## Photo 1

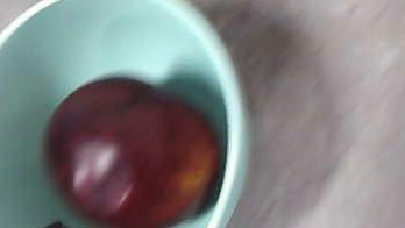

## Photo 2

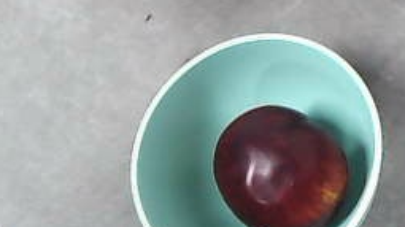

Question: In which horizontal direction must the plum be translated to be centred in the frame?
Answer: left

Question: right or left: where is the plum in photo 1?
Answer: left

